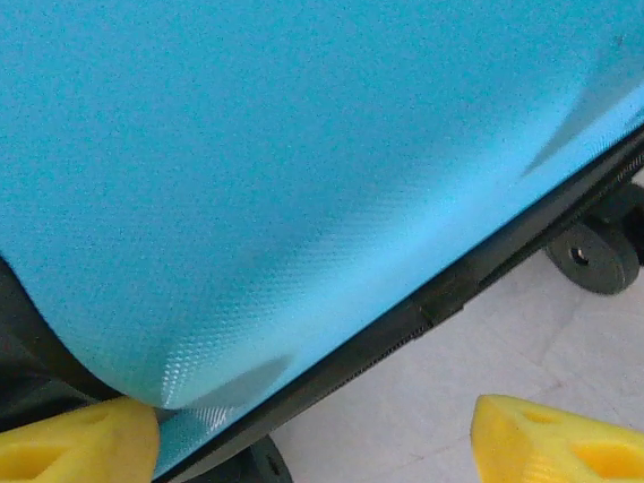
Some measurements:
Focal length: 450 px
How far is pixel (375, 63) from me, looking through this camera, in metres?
Depth: 0.073 metres.

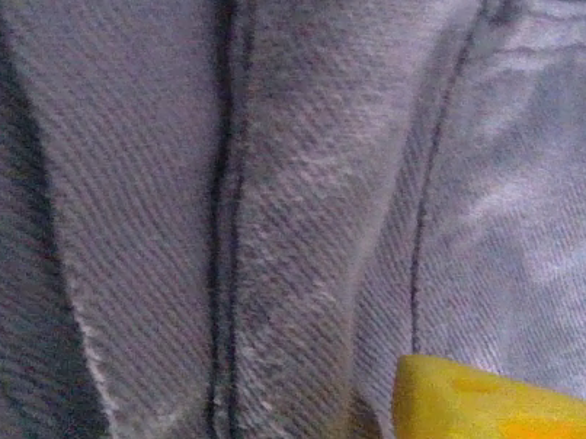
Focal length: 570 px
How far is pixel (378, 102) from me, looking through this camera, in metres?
Depth: 0.083 metres.

